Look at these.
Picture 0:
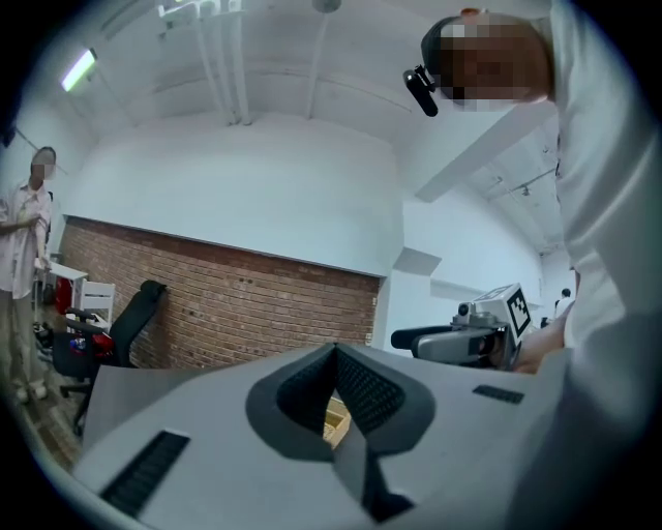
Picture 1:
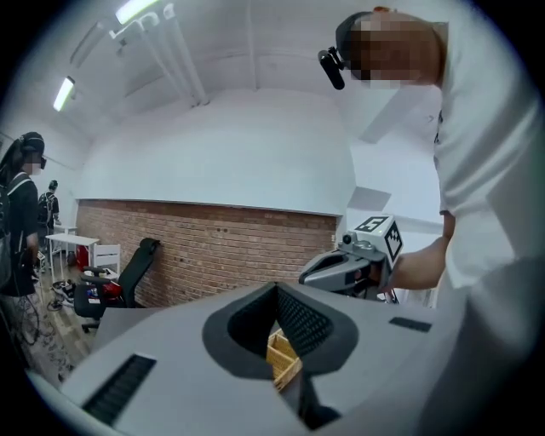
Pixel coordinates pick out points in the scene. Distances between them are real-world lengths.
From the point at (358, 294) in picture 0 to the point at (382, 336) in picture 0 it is 0.4 meters.
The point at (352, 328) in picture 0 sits 1.3 meters from the camera.
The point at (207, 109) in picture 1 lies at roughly 1.2 meters from the camera.
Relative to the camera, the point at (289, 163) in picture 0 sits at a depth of 1.2 meters.
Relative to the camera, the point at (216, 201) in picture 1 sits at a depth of 1.1 meters.
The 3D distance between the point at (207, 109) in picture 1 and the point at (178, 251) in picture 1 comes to 1.8 meters.
